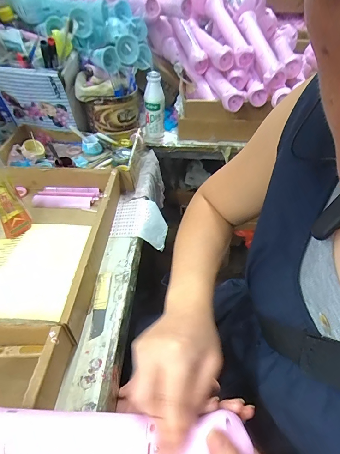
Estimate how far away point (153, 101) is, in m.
0.695
